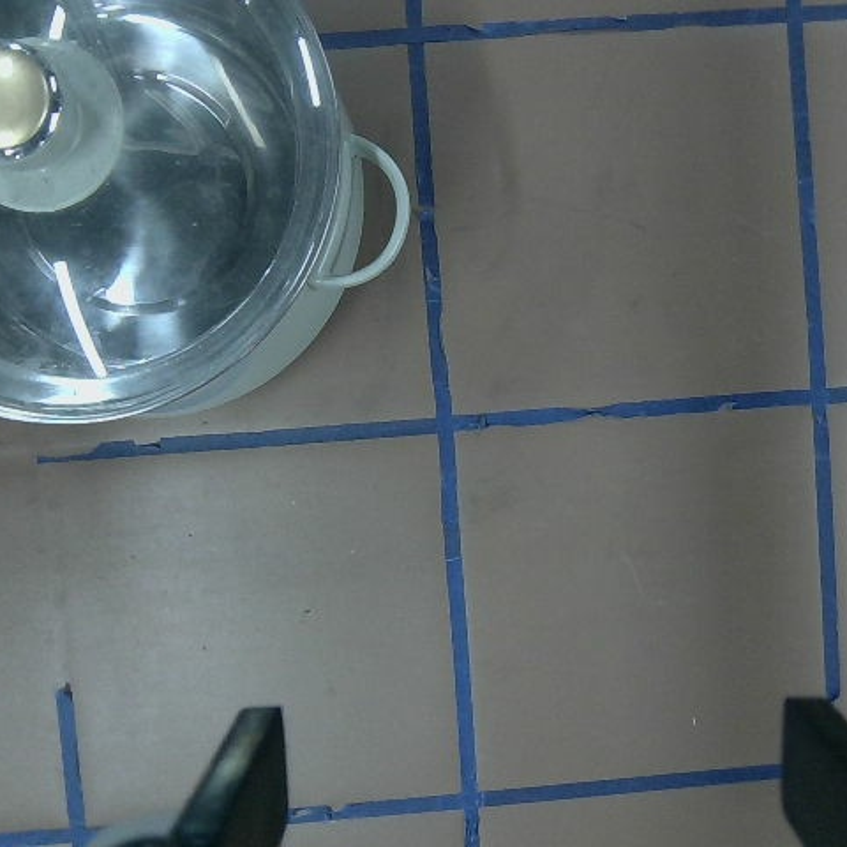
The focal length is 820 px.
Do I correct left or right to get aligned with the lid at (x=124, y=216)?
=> The answer is left.
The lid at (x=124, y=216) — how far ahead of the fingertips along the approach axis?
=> Around 30.0 centimeters to go.
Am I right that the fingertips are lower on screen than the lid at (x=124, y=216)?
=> Yes.
